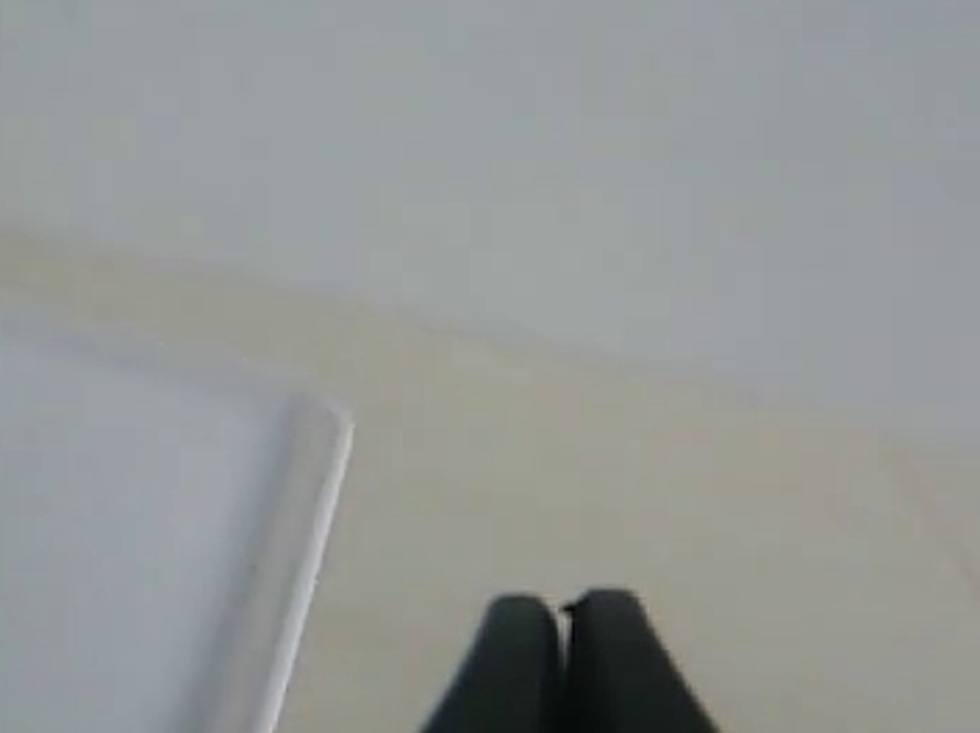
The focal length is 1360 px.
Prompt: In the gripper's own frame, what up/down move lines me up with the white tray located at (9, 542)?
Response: Down 15.6 cm.

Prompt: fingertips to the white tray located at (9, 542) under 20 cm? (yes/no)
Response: No.

